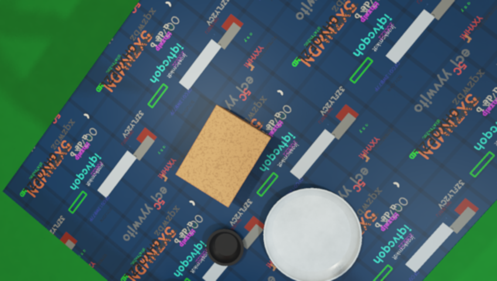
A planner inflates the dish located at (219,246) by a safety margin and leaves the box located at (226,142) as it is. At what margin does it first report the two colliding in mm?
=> 41
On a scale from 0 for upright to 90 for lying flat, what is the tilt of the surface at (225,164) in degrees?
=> 90
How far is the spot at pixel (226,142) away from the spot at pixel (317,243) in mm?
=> 195
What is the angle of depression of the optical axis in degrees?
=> 84
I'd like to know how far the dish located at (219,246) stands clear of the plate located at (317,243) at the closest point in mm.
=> 30
